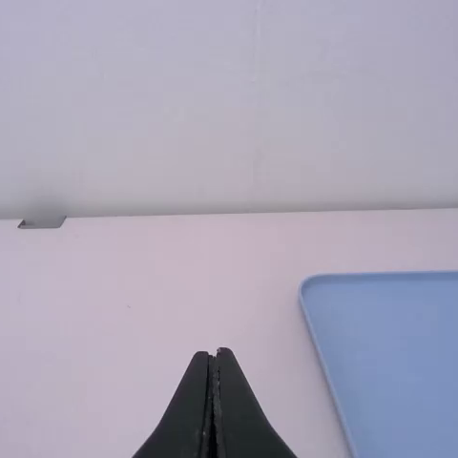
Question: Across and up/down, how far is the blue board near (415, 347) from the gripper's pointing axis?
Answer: 7.4 inches right, 6.8 inches down

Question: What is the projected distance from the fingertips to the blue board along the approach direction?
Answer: 7.6 inches

